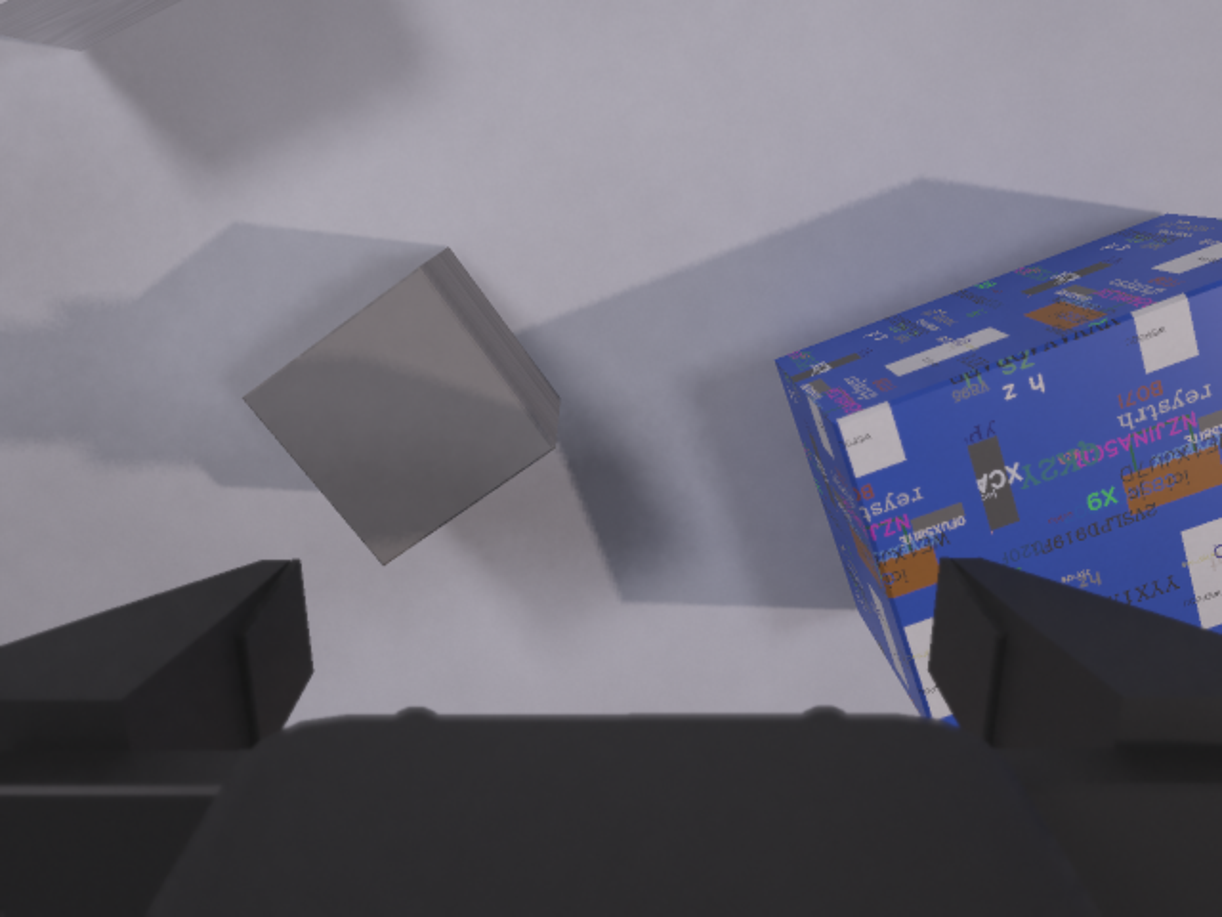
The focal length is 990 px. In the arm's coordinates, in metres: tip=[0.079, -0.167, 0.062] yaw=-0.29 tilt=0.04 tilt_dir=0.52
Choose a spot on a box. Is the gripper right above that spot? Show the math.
Box: pixel (1030, 436)
Spot straight below the gripper: (606, 436)
Offset right in the picture ≈ 0.071 m
Offset up in the picture ≈ 0.015 m
Picture right, in the arm's axes = (cos(yaw), sin(yaw)) = (cos(-0.29), sin(-0.29)) = (0.958, -0.286)
Picture up, in the arm's axes = (-sin(yaw), cos(yaw)) = (0.286, 0.958)
Move = offset right × picture right + offset up × picture up = 0.071 × (0.958, -0.286) + 0.015 × (0.286, 0.958) = (0.072, -0.006) m
New position = tip + move = (0.079, -0.167) + (0.072, -0.006) = (0.151, -0.173) m
Length of the move = √(0.072² + (-0.006)²) = 0.072 m
Lined up (within 0.02 m)? 0.072 ≥ 0.02, so no
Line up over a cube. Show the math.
Cube: pixel (411, 407)
Spot straight below the gripper: (606, 436)
Offset right in the picture ≈ -0.036 m
Offset up in the picture ≈ 0.017 m
Picture right, in the arm's axes = (cos(yaw), sin(yaw)) = (cos(-0.29), sin(-0.29)) = (0.958, -0.286)
Picture up, in the arm's axes = (-sin(yaw), cos(yaw)) = (0.286, 0.958)
Move = offset right × picture right + offset up × picture up = -0.036 × (0.958, -0.286) + 0.017 × (0.286, 0.958) = (-0.030, 0.027) m
New position = tip + move = (0.079, -0.167) + (-0.030, 0.027) = (0.049, -0.140) m
Length of the move = √((-0.030)² + 0.027²) = 0.040 m
Already lined up (within 0.02 m)? 0.040 ≥ 0.02, so no
